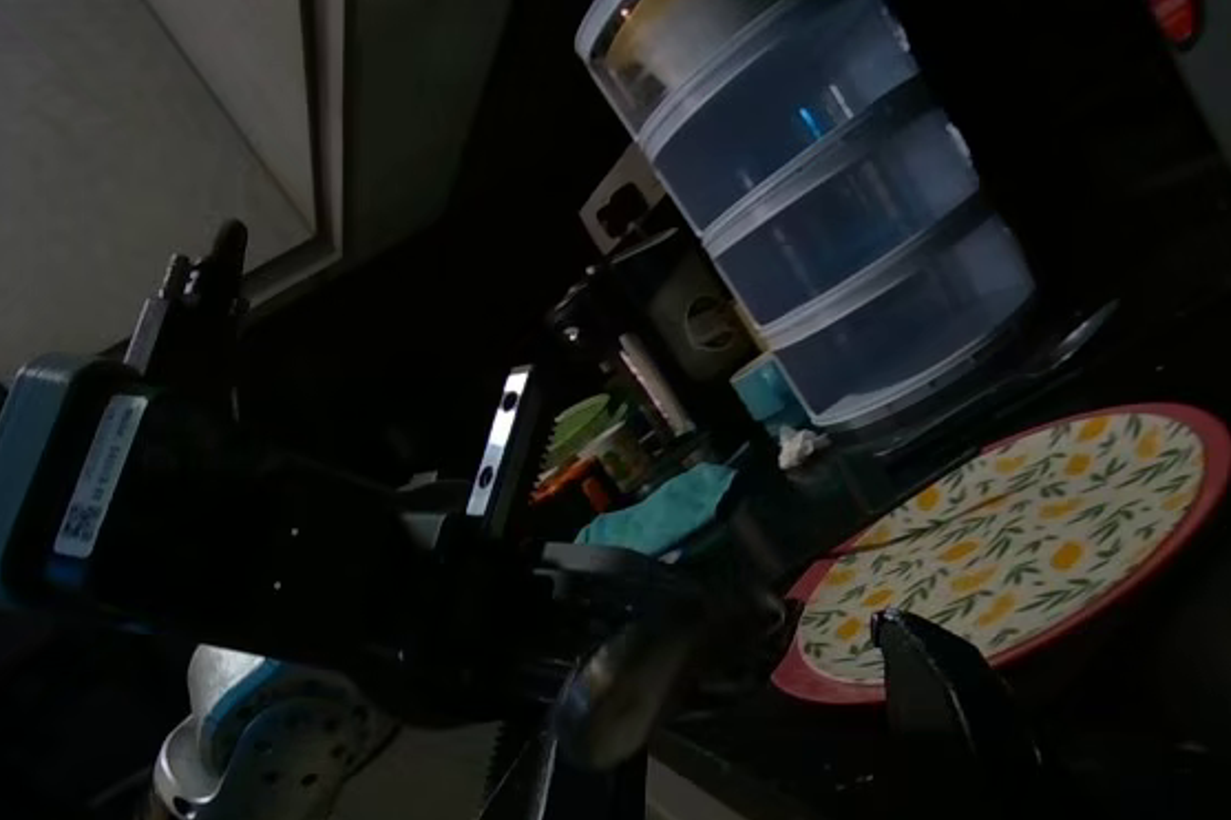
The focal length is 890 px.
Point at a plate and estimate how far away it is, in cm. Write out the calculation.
Position in the image: (1033, 538)
Edges: (789, 693), (1213, 420)
Size in pixels = sqrt((1213 - 789)**2 + (693 - 420)**2) = 504 px
Real size ~ 19.9 cm
Depth = focal length * real size / size in pixels = 890 * 19.9 / 504 = 35.1 cm
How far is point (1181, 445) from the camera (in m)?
0.348
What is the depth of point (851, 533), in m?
0.500
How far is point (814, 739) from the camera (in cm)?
35.5
